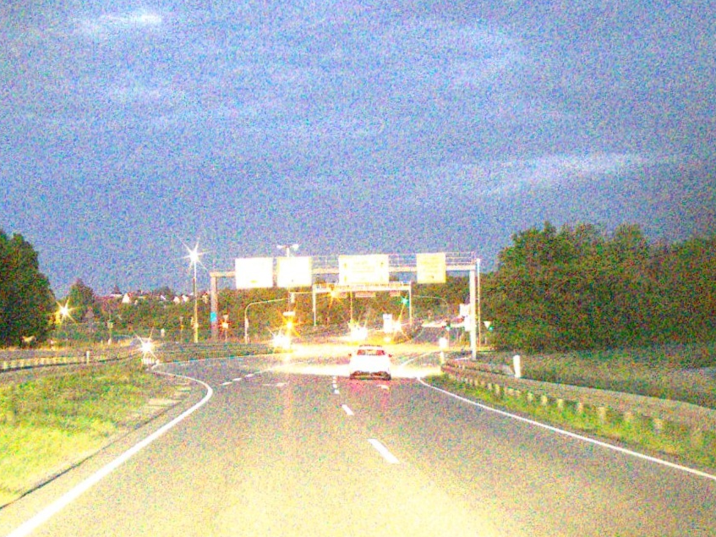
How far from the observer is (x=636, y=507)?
12.5m

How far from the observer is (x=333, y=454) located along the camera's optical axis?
60.3ft

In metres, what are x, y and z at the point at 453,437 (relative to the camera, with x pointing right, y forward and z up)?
(1.52, 21.71, -2.56)

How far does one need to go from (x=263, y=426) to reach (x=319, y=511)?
481 inches

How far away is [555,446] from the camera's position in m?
19.6

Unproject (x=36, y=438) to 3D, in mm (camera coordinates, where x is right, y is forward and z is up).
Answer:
(-4448, 18656, -2247)

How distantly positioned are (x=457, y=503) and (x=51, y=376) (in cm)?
2577

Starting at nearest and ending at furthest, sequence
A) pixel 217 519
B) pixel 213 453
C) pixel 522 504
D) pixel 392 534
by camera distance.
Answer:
pixel 392 534 < pixel 217 519 < pixel 522 504 < pixel 213 453

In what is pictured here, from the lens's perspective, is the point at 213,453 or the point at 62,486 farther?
the point at 213,453

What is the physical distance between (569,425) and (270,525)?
1451 centimetres

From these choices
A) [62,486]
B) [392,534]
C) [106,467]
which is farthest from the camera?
[106,467]

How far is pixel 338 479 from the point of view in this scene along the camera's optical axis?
1493cm

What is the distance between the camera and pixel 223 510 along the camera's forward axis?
12.0m

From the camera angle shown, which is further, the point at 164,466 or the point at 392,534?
the point at 164,466

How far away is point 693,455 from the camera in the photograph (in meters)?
18.7

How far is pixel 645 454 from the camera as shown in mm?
18621

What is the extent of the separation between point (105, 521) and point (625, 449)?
997cm

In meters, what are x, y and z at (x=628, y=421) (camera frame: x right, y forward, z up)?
(4.72, 24.03, -2.55)

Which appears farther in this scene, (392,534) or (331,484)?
(331,484)

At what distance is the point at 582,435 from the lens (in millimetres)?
22570

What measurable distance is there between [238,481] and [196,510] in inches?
99.5

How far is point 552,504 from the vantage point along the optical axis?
1270cm

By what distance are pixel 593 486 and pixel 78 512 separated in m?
5.52
